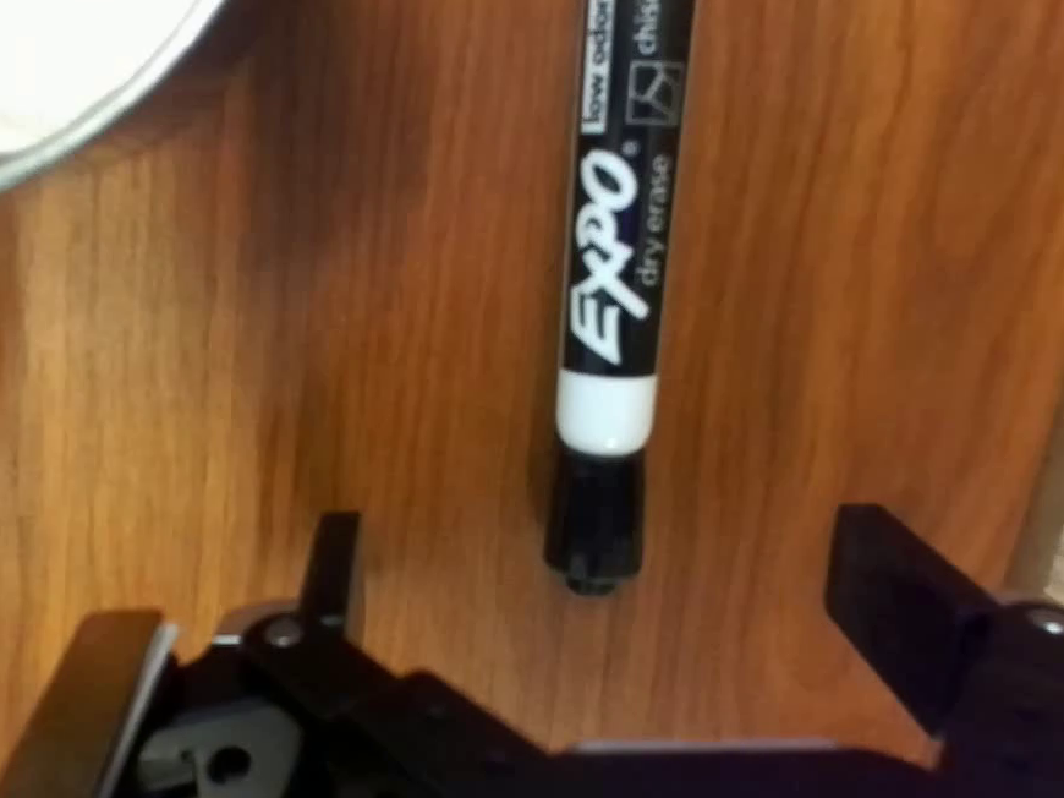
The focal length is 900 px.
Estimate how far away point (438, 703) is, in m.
0.094
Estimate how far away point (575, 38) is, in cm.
14.4
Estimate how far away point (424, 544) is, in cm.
16.7
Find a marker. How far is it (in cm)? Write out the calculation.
Location: (596, 430)
Edge pixels: (564, 289), (661, 298)
Apparent size = sqrt((661 - 564)^2 + (298 - 289)^2) = 97 px
Physical size: about 1.6 cm
Distance = focal length * physical size / apparent size = 900 * 1.6 / 97 = 14.8 cm
